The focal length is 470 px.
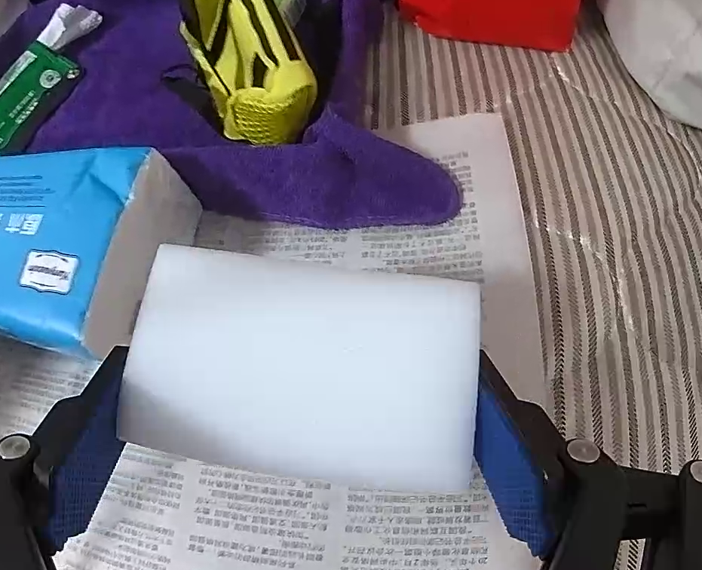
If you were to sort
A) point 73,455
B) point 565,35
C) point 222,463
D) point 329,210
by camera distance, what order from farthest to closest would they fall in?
point 565,35 → point 329,210 → point 222,463 → point 73,455

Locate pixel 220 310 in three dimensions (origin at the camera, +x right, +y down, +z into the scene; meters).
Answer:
(-0.031, 0.006, 0.108)

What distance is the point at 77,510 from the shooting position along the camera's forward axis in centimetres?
6.9

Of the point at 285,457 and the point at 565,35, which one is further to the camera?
the point at 565,35

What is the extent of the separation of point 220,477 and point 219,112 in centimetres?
18.3

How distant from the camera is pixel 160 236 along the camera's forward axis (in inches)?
7.10

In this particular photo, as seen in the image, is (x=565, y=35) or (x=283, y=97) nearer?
(x=283, y=97)

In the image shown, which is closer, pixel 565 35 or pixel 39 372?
pixel 39 372

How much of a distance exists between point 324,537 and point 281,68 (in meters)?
0.183

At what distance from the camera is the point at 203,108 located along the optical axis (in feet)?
0.748

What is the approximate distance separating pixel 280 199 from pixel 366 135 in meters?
0.047

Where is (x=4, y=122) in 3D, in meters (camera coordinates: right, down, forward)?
(-0.260, -0.117, 0.263)

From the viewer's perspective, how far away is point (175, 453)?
0.314ft

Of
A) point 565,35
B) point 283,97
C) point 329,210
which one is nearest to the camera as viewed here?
point 283,97

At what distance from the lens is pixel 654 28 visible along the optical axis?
0.191 meters

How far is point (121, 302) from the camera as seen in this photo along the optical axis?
0.159m

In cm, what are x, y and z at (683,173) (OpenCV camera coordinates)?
(18.4, -5.3, 20.1)

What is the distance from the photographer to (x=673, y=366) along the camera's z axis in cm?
16.4

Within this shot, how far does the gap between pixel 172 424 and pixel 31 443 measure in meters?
0.035

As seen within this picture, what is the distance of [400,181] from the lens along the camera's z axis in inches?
7.53

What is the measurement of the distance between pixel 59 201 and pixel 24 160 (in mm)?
47

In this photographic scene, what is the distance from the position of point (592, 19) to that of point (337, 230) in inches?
9.63

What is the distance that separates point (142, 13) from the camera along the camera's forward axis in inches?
11.98
